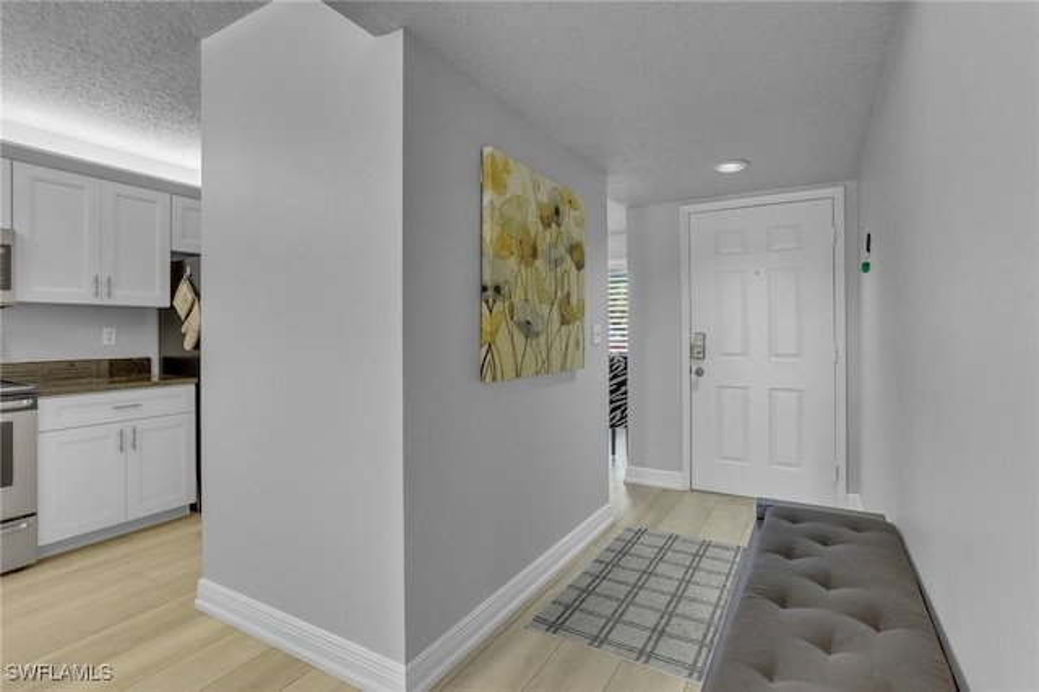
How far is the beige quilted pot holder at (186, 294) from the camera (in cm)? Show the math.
Edges: (188, 274), (183, 320)
Physical size ≈ 27.8 cm
Size in the image = √((188 − 183)² + (320 − 274)²) = 46 px
Focal length ≈ 550 px
Depth = focal length × physical size ÷ size in the image = 550 × 27.8 ÷ 46 = 332.4 cm
